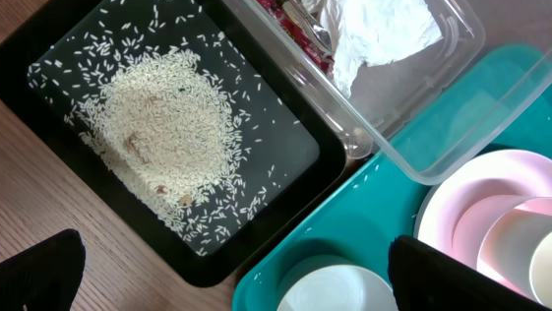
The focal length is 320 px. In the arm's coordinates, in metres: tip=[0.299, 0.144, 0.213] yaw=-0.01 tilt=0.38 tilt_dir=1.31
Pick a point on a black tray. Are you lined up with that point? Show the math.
Black tray: pixel (56, 19)
Going straight down, the gripper lands at: (215, 150)
Offset right in the picture ≈ -0.137 m
Offset up in the picture ≈ 0.117 m
Picture right, in the arm's axes = (cos(yaw), sin(yaw)) = (cos(-0.01), sin(-0.01)) = (1.000, -0.010)
Picture up, in the arm's axes = (-sin(yaw), cos(yaw)) = (0.010, 1.000)
Move = offset right · picture right + offset up · picture up = -0.137 · (1.000, -0.010) + 0.117 · (0.010, 1.000) = (-0.136, 0.118) m
Target = tip + move = (0.299, 0.144) + (-0.136, 0.118) = (0.163, 0.262) m
Length of the move = √((-0.136)² + 0.118²) = 0.180 m
Lined up (within 0.02 m)? 0.180 ≥ 0.02, so no
